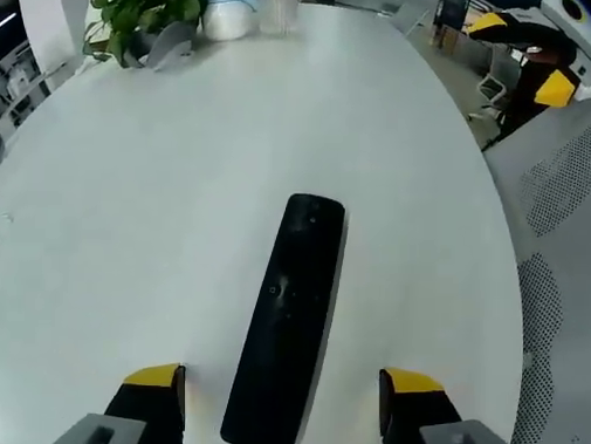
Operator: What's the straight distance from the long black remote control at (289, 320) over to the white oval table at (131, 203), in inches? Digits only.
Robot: 6.3
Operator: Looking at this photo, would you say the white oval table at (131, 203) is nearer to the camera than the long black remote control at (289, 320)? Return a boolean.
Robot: false
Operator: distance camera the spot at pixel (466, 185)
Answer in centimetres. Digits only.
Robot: 20.2
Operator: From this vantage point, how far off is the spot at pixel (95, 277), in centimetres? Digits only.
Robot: 13.8
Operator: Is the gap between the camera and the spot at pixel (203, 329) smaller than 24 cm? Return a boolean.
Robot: true
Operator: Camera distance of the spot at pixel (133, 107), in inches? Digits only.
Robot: 10.4
